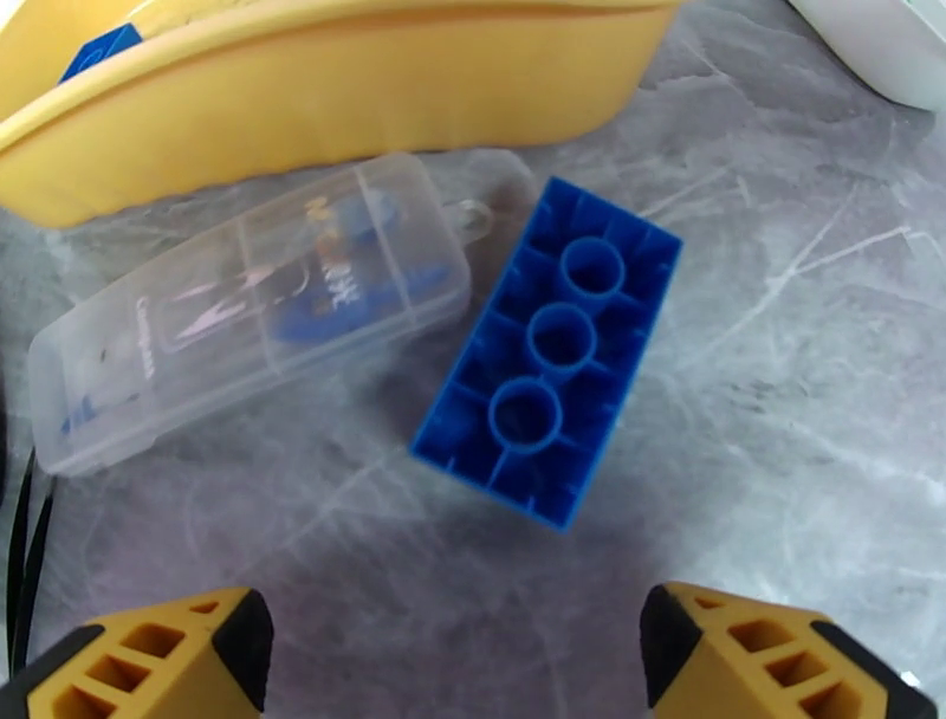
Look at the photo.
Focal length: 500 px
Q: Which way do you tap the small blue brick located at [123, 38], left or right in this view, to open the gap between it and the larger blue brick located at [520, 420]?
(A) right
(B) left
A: B
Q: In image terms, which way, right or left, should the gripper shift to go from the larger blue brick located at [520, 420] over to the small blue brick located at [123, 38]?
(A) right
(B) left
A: B
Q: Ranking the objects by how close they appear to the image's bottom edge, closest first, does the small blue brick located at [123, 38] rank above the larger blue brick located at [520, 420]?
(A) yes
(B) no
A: B
